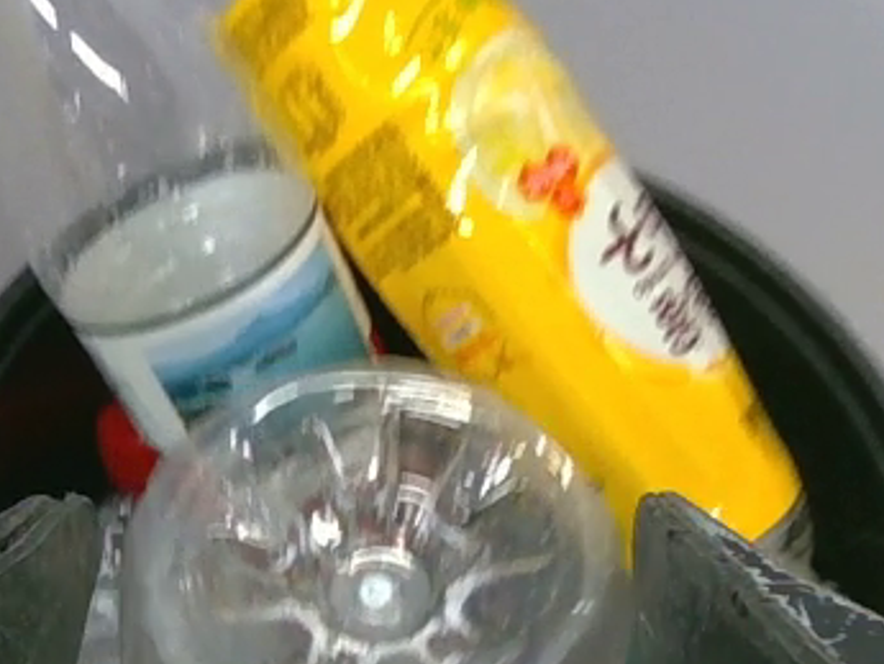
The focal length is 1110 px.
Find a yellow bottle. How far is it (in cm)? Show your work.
Position in the image: (508, 239)
Opposite edges: (403, 323), (628, 171)
Size in the image = √((628 − 403)² + (323 − 171)²) = 272 px
True size ≈ 6.1 cm
Distance from the camera = focal length × true size ÷ size in the image = 1110 × 6.1 ÷ 272 = 24.9 cm
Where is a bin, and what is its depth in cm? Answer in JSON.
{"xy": [3, 449], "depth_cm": 25.5}
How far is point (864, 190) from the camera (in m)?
0.502
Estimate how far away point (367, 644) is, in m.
0.146
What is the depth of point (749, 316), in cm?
29.7
